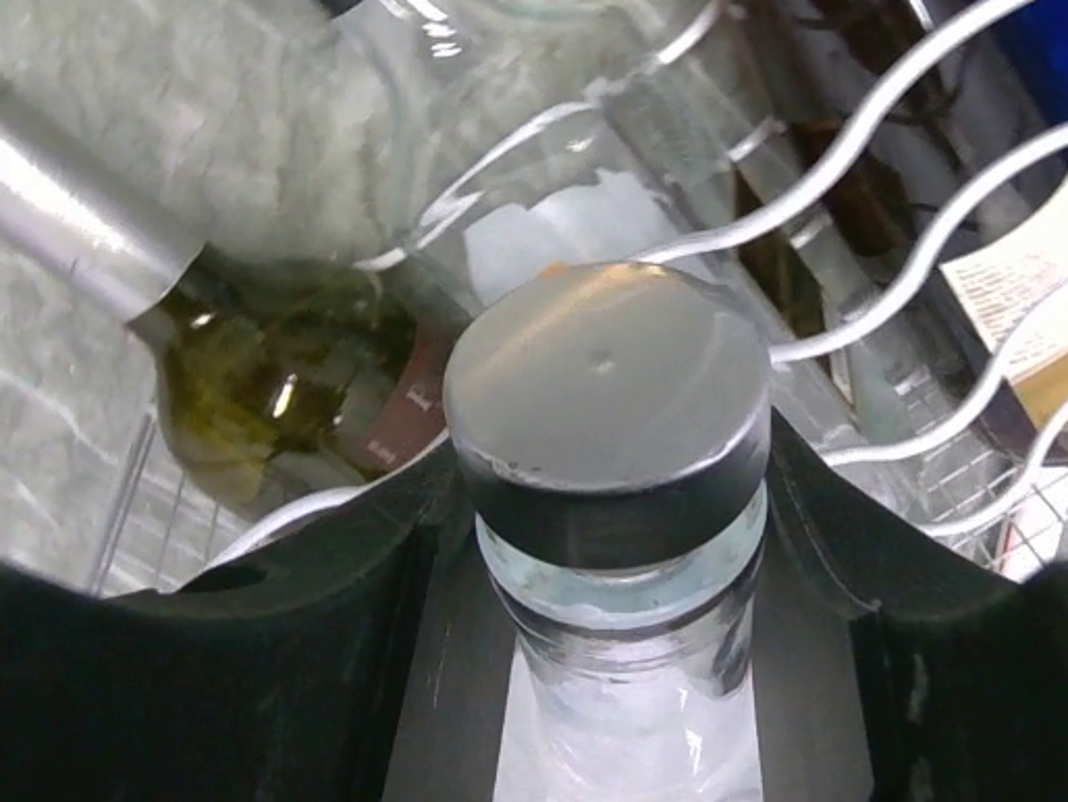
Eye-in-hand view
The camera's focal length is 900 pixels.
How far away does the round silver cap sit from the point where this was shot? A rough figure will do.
approx. 0.09 m
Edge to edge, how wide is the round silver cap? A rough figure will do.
approx. 0.03 m
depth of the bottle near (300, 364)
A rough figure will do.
approx. 0.23 m
